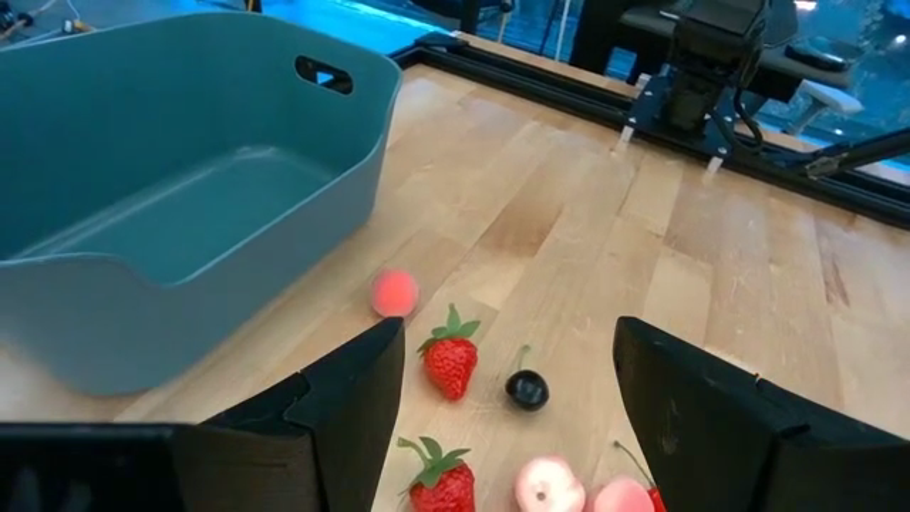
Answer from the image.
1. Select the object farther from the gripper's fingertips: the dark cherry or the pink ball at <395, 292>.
the pink ball
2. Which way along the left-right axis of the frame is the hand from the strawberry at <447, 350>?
right
